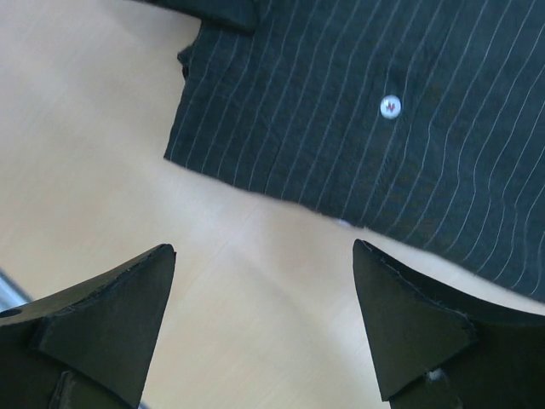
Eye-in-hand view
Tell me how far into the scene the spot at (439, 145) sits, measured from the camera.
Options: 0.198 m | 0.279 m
0.198 m

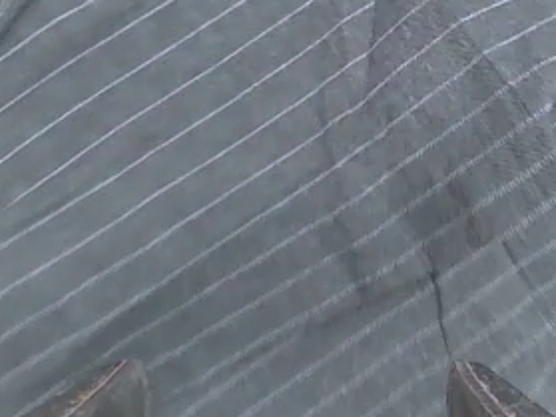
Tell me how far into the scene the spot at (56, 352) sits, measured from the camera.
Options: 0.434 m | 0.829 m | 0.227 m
0.227 m

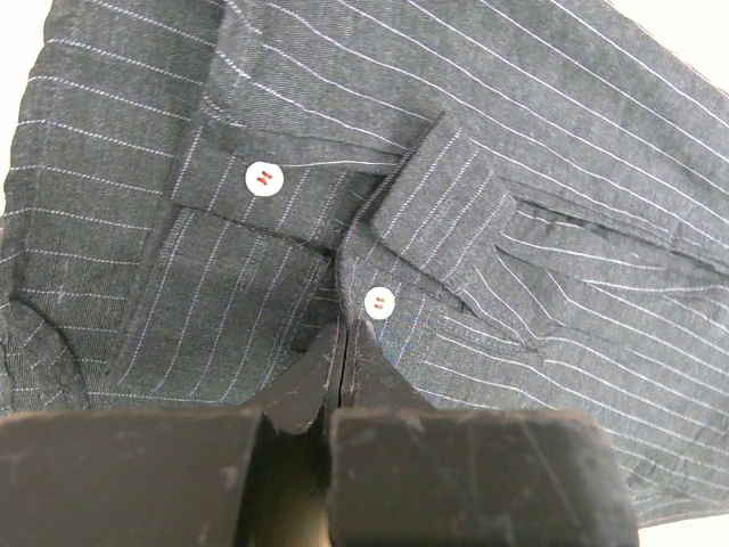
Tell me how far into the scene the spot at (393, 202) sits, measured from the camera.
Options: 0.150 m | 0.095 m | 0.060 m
0.150 m

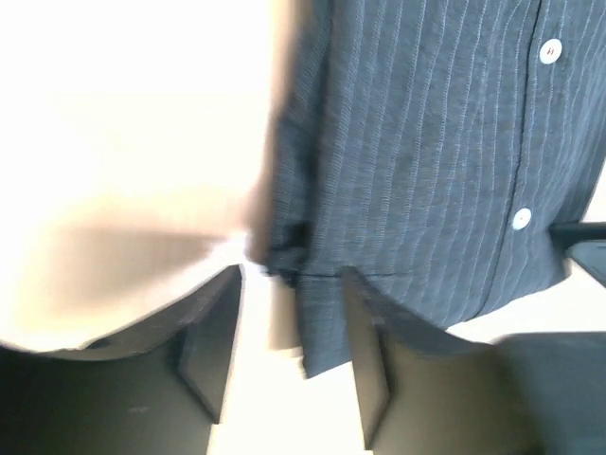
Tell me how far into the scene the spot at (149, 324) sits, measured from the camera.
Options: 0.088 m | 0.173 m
0.088 m

